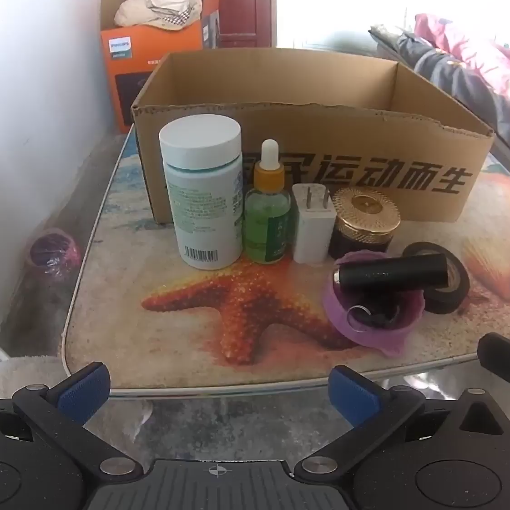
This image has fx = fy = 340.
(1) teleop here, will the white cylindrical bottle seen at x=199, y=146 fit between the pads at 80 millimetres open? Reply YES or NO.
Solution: YES
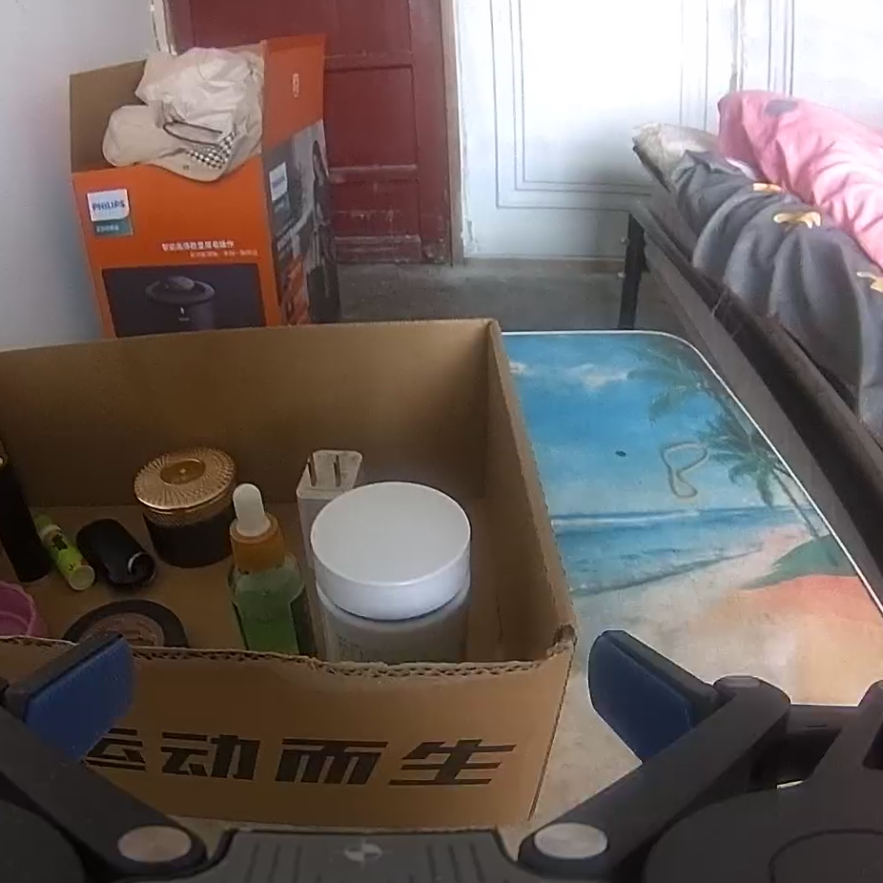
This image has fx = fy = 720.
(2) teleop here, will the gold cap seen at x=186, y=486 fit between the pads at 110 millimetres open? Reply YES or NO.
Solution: YES
